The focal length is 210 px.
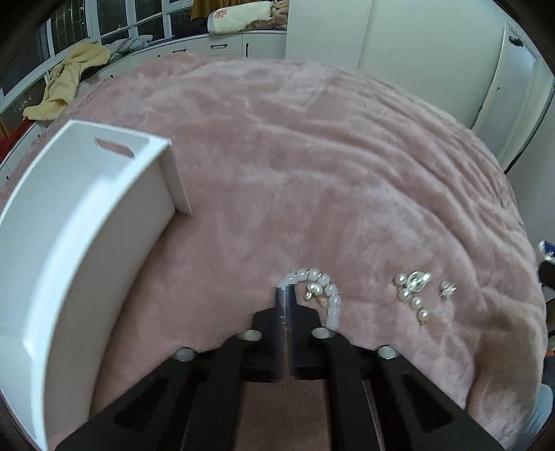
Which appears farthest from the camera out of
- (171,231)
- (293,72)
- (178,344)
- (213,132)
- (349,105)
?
(293,72)

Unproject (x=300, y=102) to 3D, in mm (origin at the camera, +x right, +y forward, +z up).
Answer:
(37, 323, 244)

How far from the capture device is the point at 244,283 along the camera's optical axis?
17.2cm

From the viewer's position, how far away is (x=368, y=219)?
0.204 meters

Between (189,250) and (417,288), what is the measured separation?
0.218m

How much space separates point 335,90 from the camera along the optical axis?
0.351m

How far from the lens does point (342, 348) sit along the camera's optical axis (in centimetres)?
6.4

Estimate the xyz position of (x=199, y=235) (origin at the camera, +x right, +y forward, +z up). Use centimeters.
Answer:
(-7.6, 19.2, 0.4)

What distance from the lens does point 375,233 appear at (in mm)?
197

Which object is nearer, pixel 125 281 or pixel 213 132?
pixel 125 281

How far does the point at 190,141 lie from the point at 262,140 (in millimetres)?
98

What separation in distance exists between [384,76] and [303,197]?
117.2 centimetres

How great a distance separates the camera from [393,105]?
1.114 feet

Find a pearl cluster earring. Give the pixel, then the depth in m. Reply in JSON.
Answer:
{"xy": [413, 291], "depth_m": 0.169}

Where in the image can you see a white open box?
(87,226)

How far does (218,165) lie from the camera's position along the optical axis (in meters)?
0.232

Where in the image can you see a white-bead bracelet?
(330, 295)

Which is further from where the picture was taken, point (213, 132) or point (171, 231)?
point (213, 132)

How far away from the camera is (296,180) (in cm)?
22.7

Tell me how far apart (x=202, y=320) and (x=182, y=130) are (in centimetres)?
26.3

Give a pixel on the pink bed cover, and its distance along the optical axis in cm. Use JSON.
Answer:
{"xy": [312, 173], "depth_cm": 23.2}
